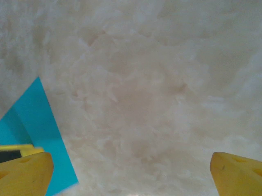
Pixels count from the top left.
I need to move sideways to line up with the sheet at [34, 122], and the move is 17.4 centimeters left.
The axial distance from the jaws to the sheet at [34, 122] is 17.4 centimeters.
